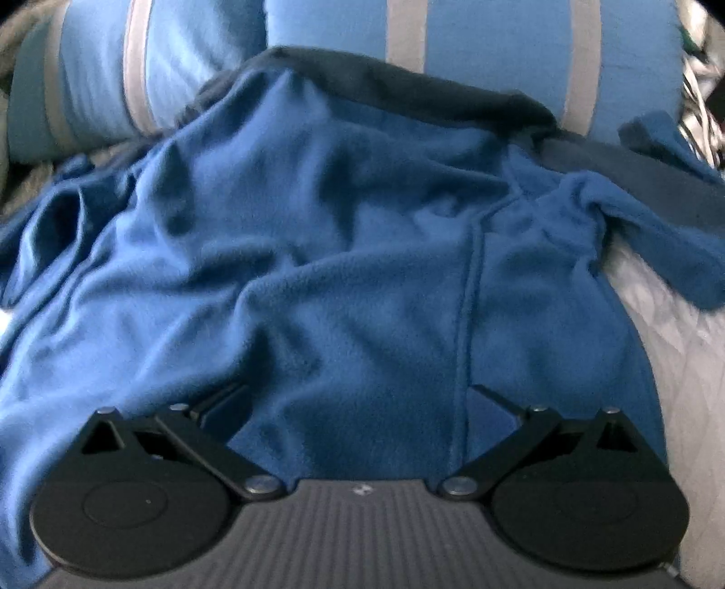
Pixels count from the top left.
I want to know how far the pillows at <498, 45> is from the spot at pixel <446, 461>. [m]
0.406 meters

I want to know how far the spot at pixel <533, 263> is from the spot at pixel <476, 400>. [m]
0.119 meters

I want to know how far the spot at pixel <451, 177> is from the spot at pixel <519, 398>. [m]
0.168 meters

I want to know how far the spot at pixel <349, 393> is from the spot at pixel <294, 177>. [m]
0.153 meters

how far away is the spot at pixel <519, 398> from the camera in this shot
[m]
0.149 meters

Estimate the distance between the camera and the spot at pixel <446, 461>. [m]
0.135 meters

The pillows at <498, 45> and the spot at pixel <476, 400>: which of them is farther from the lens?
the pillows at <498, 45>

